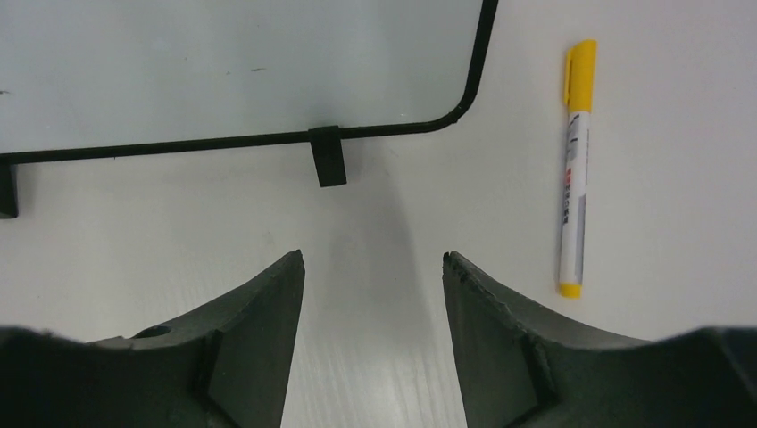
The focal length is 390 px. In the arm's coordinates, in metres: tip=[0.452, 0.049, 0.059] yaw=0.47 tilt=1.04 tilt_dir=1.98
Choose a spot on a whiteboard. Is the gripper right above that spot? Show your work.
Whiteboard: at (135, 71)
Where the gripper would land: (363, 262)
Error right in the image ≈ -0.089 m
Error up in the image ≈ 0.066 m
Image right, in the arm's axes = (cos(yaw), sin(yaw)) = (cos(0.47), sin(0.47)) = (0.892, 0.453)
Image up, in the arm's axes = (-sin(yaw), cos(yaw)) = (-0.453, 0.892)
Move = error right × image right + error up × image up = -0.089 × (0.892, 0.453) + 0.066 × (-0.453, 0.892) = (-0.109, 0.019) m
Goal = tip + move = (0.452, 0.049) + (-0.109, 0.019) = (0.343, 0.068) m
Distance to move = √((-0.109)² + 0.019²) = 0.111 m
Lined up (within 0.02 m)? 0.111 ≥ 0.02, so no
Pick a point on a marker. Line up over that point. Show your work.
Marker: at (582, 55)
Where the gripper would land: (363, 262)
Error right in the image ≈ 0.119 m
Error up in the image ≈ 0.113 m
Image right, in the arm's axes = (cos(yaw), sin(yaw)) = (cos(0.47), sin(0.47)) = (0.892, 0.453)
Image up, in the arm's axes = (-sin(yaw), cos(yaw)) = (-0.453, 0.892)
Move = error right × image right + error up × image up = 0.119 × (0.892, 0.453) + 0.113 × (-0.453, 0.892) = (0.055, 0.155) m
Goal = tip + move = (0.452, 0.049) + (0.055, 0.155) = (0.507, 0.204) m
Distance to move = √(0.055² + 0.155²) = 0.164 m
Already lined up (within 0.02 m)? 0.164 ≥ 0.02, so no
